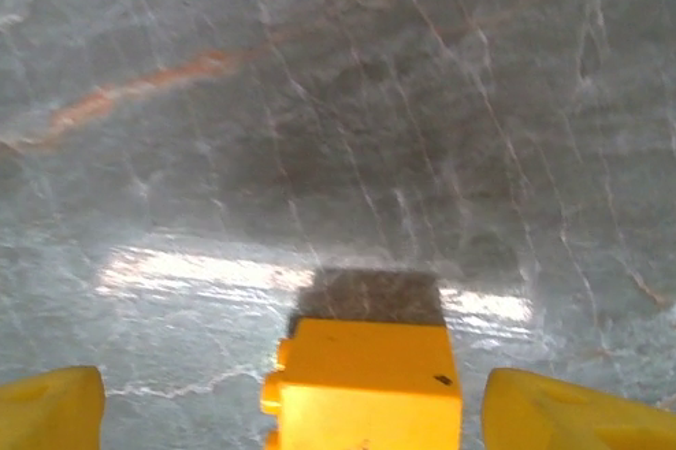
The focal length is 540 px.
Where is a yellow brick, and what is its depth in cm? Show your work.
Location: (364, 395)
Edges: (275, 415), (458, 426)
Size in the image = √((458 - 275)² + (426 - 415)²) = 183 px
Actual size ≈ 3.9 cm
Depth = focal length × actual size / size in the image = 540 × 3.9 / 183 = 11.5 cm
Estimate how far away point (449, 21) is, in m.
0.12
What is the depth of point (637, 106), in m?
0.12
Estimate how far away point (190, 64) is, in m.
0.13
